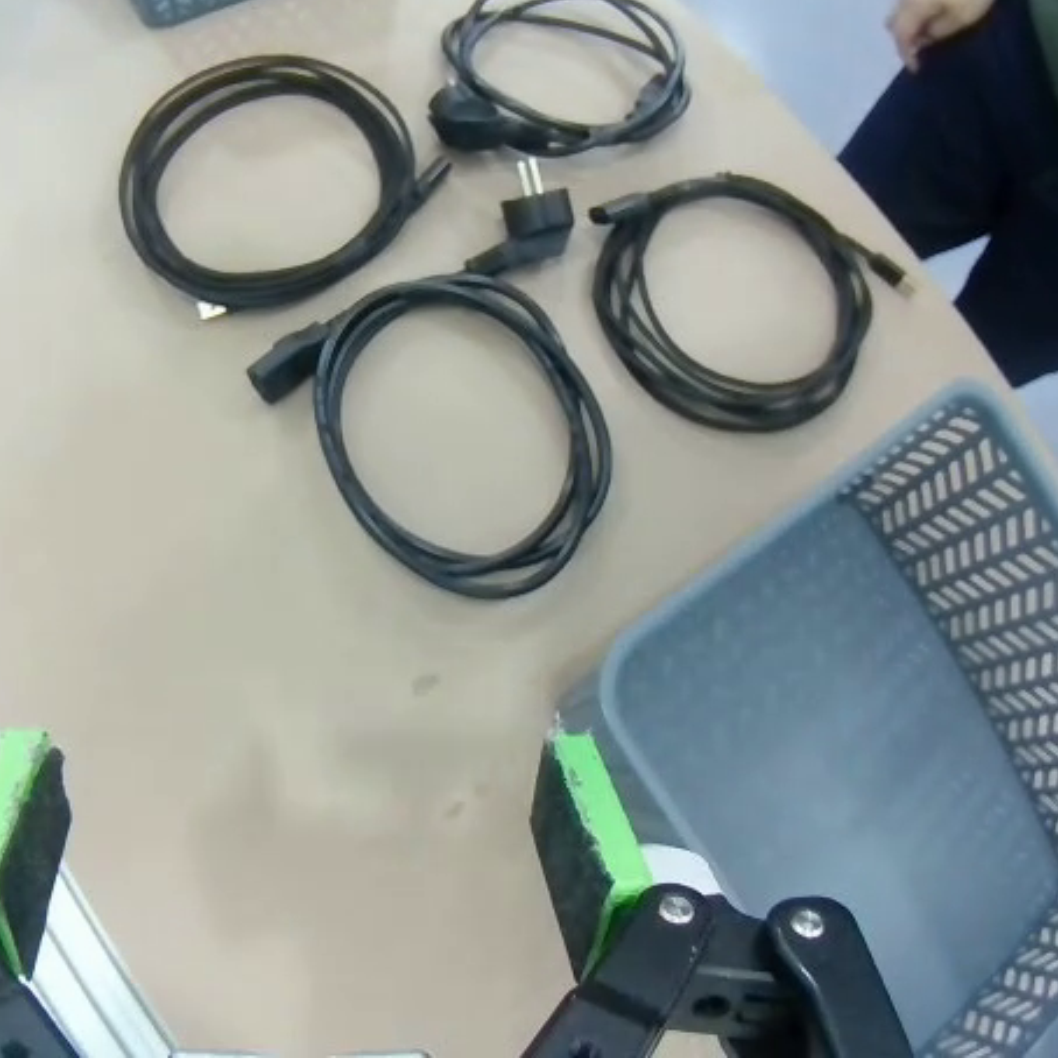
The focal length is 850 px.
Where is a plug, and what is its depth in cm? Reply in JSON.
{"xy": [539, 217], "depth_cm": 42.0}
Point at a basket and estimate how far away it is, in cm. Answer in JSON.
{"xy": [891, 714], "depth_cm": 38.5}
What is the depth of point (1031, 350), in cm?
78.7
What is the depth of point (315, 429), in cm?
38.5
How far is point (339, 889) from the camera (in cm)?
35.3
